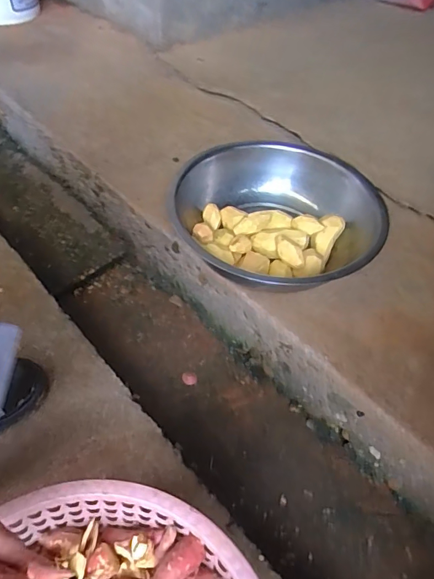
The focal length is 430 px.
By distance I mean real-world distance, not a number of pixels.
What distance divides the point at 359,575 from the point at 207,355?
0.424 m

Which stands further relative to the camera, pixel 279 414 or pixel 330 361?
pixel 279 414

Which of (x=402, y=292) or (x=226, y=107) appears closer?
(x=402, y=292)

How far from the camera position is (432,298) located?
2.618ft

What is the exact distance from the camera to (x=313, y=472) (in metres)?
0.713

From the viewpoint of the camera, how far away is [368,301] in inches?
31.14

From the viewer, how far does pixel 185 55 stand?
4.512 feet

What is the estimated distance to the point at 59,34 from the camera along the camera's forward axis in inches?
54.81

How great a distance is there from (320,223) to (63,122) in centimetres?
70.1

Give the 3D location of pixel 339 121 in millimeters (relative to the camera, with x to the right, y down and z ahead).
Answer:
(323, -444, 1154)

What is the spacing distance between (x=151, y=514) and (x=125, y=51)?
1.419 meters

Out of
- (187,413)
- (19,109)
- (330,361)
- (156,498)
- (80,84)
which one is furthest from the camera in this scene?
(80,84)

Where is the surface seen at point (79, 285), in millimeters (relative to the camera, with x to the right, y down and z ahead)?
(-301, -9, 929)

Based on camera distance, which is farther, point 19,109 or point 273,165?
point 19,109

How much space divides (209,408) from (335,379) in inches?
9.11

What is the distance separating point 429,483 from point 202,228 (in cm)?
53.8

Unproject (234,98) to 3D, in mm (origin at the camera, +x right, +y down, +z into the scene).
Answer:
(49, -536, 1220)

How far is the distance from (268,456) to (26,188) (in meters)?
0.888

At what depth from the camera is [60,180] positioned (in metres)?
1.098

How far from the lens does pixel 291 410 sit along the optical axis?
78.5 centimetres

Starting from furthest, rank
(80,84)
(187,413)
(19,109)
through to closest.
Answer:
(80,84), (19,109), (187,413)

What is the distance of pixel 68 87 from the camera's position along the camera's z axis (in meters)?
1.200

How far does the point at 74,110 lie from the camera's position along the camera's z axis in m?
1.128
